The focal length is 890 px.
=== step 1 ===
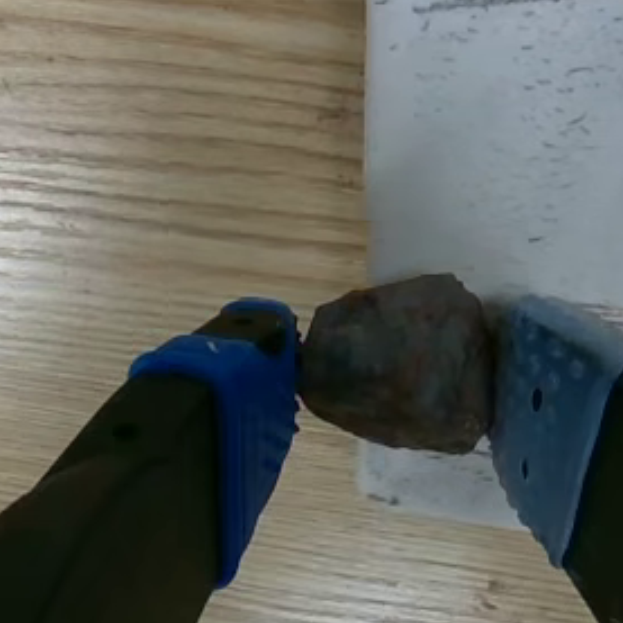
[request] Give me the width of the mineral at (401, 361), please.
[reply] 0.030 metres
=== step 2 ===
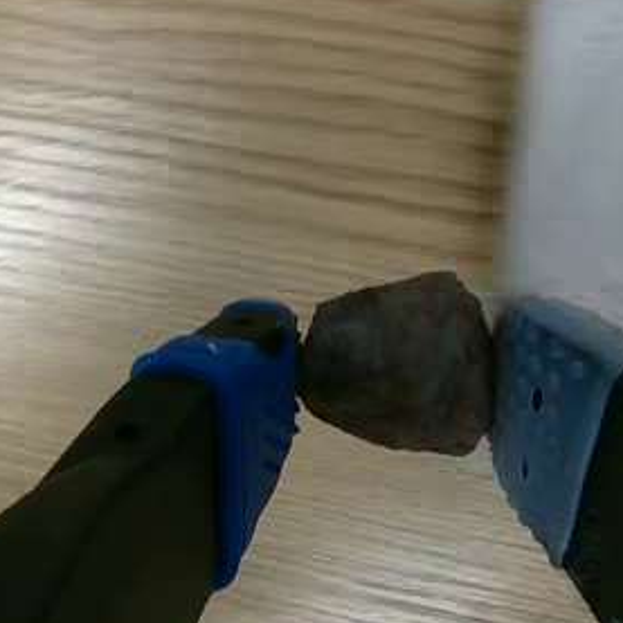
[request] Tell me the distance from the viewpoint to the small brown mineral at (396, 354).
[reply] 0.128 metres
